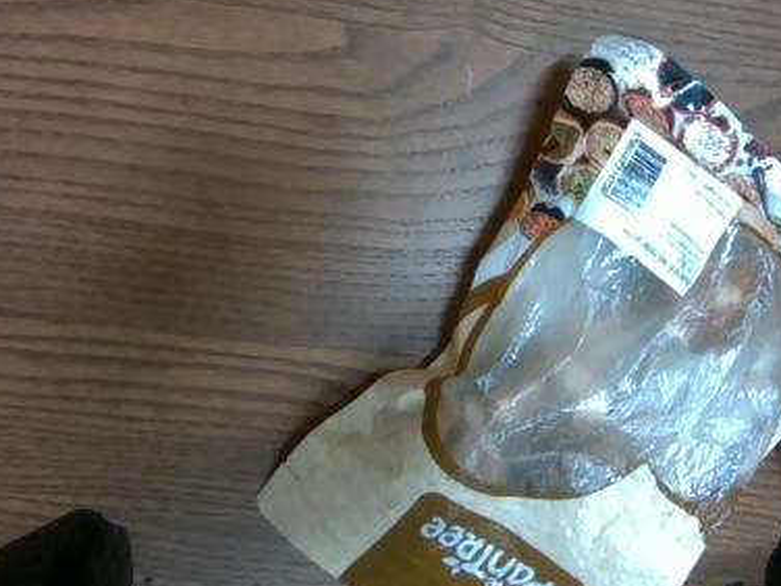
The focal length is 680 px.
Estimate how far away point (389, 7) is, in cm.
25.3
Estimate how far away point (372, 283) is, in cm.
26.0
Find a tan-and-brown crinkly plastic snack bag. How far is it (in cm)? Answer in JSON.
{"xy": [507, 493], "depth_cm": 22.4}
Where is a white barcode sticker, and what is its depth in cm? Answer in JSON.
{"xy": [659, 206], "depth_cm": 22.1}
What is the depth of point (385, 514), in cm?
23.3
